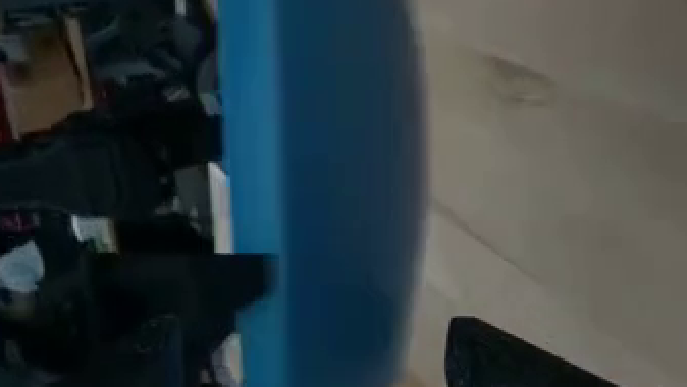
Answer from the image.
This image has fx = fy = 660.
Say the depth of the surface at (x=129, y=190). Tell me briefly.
I'd say 44.8 cm.

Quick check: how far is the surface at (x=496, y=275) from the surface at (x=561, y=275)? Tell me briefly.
The distance is about 4.6 cm.

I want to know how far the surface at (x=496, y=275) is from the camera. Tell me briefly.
34.8 cm.

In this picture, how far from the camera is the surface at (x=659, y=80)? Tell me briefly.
Roughly 24.6 cm.

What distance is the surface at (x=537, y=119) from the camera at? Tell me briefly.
Estimated at 30.3 cm.

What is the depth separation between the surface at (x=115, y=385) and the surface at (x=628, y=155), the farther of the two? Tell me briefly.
18.9 cm.

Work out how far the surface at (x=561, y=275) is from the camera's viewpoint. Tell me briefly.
Its depth is about 30.6 cm.

